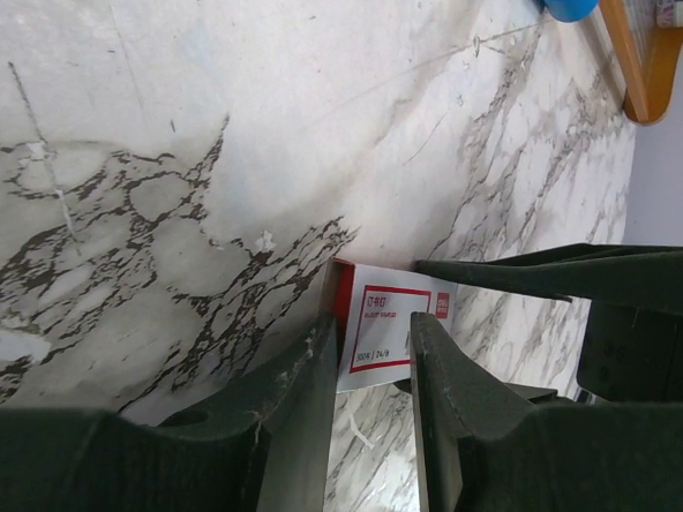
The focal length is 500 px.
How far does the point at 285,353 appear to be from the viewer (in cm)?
10.8

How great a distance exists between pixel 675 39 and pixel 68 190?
21.68 inches

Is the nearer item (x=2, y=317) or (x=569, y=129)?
(x=2, y=317)

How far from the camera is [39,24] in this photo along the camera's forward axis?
0.274 ft

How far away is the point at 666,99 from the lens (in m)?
0.45

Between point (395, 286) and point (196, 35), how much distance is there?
0.10 metres

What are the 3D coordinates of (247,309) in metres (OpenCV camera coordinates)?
(-0.023, 0.013, 0.128)

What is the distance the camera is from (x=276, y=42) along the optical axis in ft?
0.39

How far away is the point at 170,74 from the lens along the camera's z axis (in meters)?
0.10

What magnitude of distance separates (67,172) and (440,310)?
0.15 meters

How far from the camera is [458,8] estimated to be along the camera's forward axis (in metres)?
0.18

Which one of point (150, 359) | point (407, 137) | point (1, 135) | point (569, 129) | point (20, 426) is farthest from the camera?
point (569, 129)

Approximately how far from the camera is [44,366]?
0.09 meters

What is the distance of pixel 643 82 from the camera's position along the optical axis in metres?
0.42

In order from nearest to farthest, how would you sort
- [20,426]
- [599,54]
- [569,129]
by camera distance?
[20,426] < [569,129] < [599,54]

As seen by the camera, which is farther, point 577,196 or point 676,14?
point 676,14

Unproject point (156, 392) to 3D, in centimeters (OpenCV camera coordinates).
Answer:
(-3.9, 2.9, 11.2)

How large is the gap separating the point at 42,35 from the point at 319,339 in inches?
2.99

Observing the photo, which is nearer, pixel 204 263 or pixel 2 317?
pixel 2 317

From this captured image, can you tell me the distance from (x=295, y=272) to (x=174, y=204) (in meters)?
0.04

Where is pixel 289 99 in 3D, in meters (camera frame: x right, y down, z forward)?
(-0.013, -0.039, 0.126)

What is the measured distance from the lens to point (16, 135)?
0.08 meters

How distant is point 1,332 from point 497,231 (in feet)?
0.72
